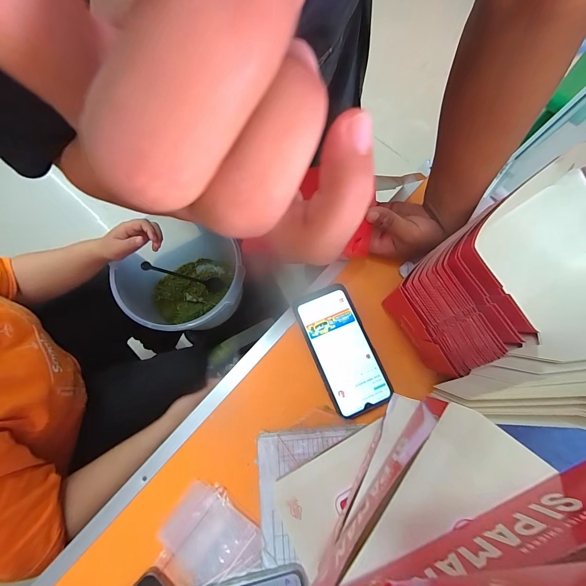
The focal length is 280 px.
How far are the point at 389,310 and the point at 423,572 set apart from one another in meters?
0.276

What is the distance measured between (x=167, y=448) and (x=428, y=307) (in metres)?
0.354

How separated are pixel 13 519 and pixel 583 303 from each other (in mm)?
696

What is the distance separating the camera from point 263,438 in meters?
0.346

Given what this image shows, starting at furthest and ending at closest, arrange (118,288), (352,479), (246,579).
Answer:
(118,288)
(246,579)
(352,479)

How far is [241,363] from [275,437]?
100 millimetres

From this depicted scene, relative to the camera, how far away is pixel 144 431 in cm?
45.6

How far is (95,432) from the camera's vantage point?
0.652 meters

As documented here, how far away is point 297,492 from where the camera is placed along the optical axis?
0.916 feet

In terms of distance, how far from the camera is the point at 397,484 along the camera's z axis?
166 mm

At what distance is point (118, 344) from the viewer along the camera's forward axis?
0.785 m

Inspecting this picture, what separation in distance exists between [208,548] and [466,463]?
1.015 feet

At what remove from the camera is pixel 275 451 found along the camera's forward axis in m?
0.343

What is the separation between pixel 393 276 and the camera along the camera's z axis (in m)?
0.410

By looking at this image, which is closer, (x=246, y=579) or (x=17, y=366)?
(x=246, y=579)

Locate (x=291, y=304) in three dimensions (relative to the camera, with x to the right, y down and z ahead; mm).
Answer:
(-2, 16, 389)

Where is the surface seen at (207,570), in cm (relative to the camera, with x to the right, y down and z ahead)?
(-9.4, 30.6, 31.2)

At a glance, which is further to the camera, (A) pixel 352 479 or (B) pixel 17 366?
(B) pixel 17 366

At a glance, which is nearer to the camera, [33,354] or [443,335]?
[443,335]

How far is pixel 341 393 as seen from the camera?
0.356 meters

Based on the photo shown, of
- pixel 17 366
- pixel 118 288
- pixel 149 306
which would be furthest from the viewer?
pixel 149 306

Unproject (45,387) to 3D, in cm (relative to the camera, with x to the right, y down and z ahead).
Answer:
(-36.3, 13.8, 41.5)

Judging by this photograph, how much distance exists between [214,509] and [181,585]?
0.079 metres
